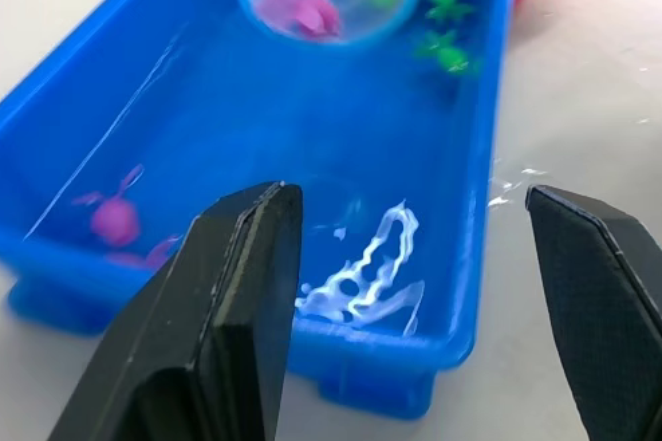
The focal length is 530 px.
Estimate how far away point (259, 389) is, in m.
0.06
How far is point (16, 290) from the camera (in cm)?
21.3
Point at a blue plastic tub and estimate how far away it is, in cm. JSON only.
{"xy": [492, 50], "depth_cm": 25.3}
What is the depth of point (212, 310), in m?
0.06
